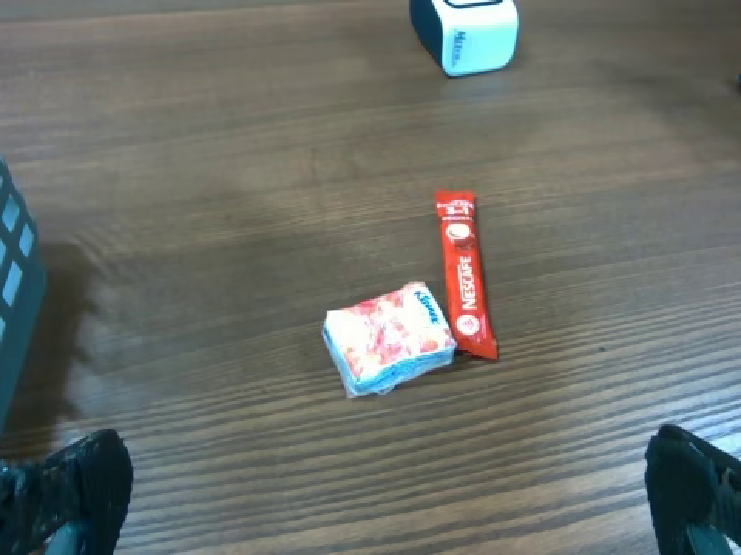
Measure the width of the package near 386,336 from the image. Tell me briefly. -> About 7.1 centimeters across.
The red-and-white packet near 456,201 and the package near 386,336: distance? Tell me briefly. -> Best guess: 15.2 centimeters.
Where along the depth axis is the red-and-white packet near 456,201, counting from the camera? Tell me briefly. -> It's about 40.7 centimeters away.
